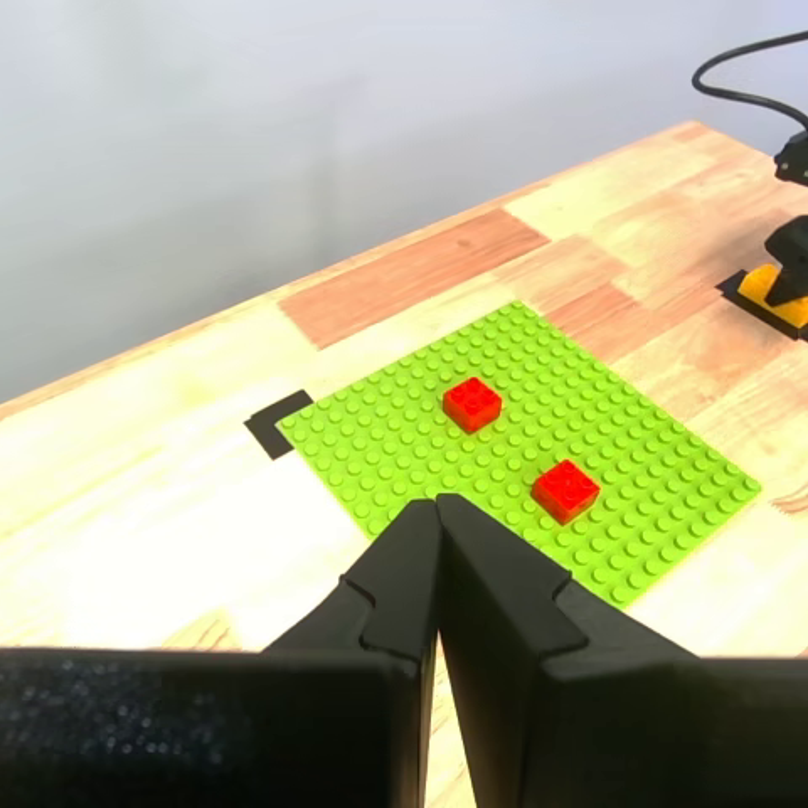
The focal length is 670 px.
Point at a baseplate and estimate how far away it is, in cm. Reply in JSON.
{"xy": [630, 507], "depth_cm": 45.8}
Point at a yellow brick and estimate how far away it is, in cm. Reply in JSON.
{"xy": [805, 310], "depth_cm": 58.5}
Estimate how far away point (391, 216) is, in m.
1.39
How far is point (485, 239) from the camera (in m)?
0.68
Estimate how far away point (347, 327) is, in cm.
58.1
